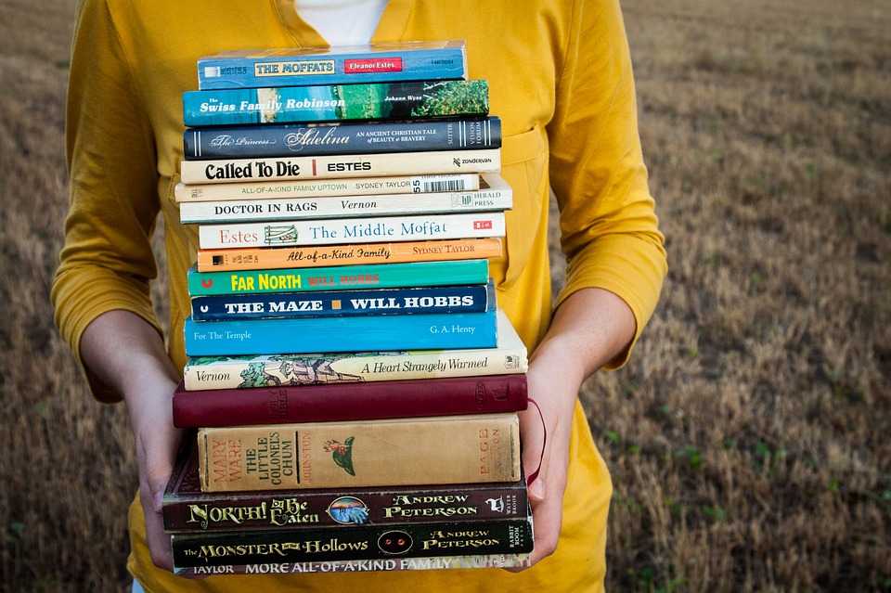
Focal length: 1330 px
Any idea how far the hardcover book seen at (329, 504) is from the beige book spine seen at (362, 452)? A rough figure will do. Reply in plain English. Straight-line distance, the hardcover book seen at (329, 504) to the beige book spine seen at (362, 452): 4 centimetres.
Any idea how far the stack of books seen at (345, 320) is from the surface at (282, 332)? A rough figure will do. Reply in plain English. Straight-line distance, the stack of books seen at (345, 320) to the surface at (282, 332): 4 centimetres.
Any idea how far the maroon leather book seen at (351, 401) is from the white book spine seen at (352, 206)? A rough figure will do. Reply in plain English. Straight-line distance, the maroon leather book seen at (351, 401) to the white book spine seen at (352, 206): 11 centimetres.
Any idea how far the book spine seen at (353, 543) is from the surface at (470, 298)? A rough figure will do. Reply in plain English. Straight-line distance, the book spine seen at (353, 543) to the surface at (470, 298): 16 centimetres.
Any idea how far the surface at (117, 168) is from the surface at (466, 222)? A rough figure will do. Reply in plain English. Straight-line distance, the surface at (117, 168) to the surface at (466, 222): 29 centimetres.
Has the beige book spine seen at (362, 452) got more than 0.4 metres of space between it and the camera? Yes.
